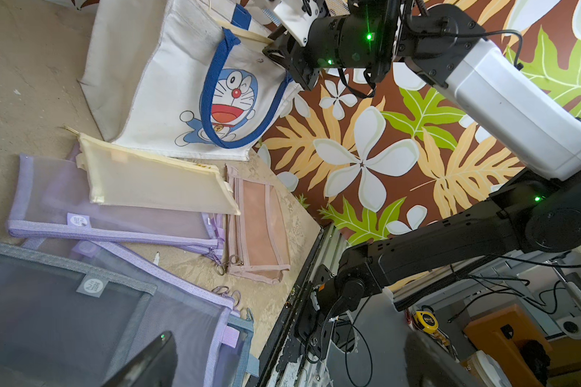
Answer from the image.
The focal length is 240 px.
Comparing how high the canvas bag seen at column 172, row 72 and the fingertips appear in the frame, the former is higher.
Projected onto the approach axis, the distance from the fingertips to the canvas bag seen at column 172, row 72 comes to 0.32 m.
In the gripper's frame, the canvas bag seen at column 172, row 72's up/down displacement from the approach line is 0.10 m up.
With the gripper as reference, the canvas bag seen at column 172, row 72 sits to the left.
